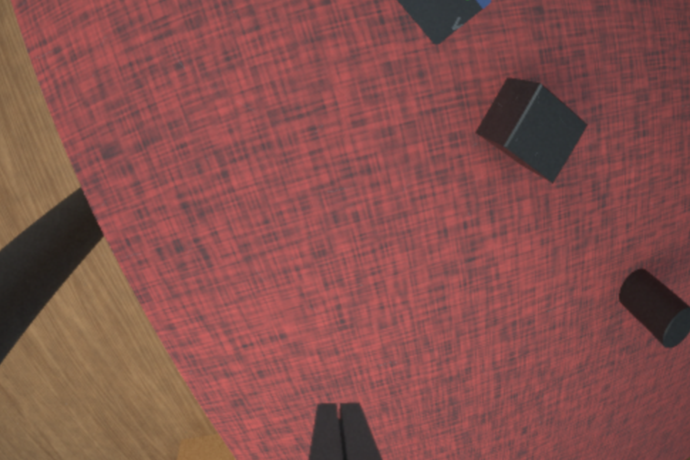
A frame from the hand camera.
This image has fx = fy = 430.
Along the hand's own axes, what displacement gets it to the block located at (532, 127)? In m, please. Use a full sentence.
My fingers reach the block located at (532, 127) once I move 0.130 m to the right, 0.058 m up and 0.152 m forward.
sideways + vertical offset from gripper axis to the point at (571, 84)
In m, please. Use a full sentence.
Lining up the fingers on the point at (571, 84) means moving them 0.188 m to the right and 0.089 m up.
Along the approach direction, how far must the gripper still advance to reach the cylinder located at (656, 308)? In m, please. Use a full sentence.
To be level with the cylinder located at (656, 308), the gripper must still advance 0.151 m.
